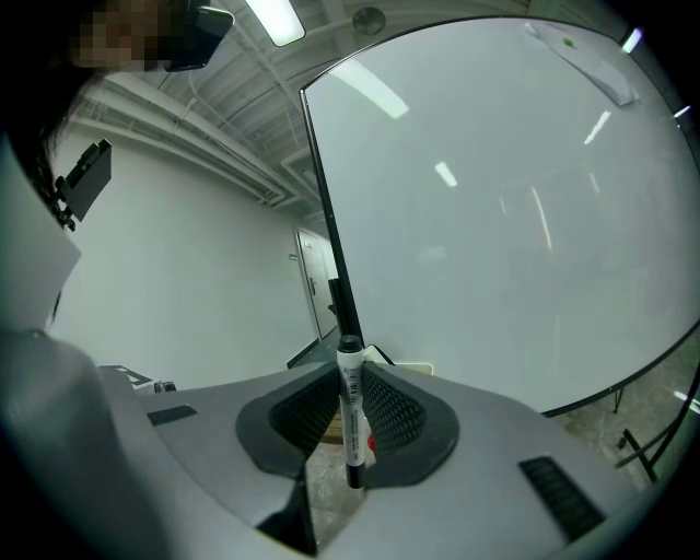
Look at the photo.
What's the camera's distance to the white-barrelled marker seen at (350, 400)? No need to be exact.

Maybe 10 centimetres.

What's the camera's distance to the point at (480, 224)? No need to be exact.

Maybe 19 centimetres.

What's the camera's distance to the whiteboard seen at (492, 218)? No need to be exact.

Maybe 18 centimetres.

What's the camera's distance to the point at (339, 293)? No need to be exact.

Maybe 30 centimetres.

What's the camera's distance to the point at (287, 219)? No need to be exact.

Maybe 274 centimetres.

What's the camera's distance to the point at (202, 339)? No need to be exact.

Maybe 105 centimetres.

